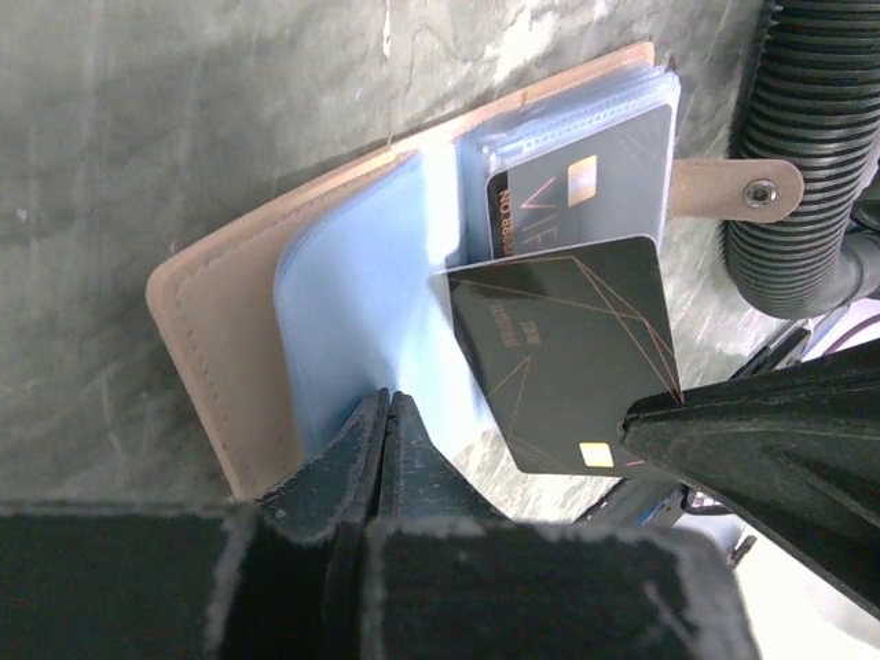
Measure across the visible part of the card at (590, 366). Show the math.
True size ≈ 5.3 cm
Edge pixels: (481, 386), (673, 352)
Apparent size = √((673 - 481)² + (386 - 352)²) = 195 px
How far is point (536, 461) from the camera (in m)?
0.188
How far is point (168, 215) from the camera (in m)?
0.100
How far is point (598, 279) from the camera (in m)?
0.136
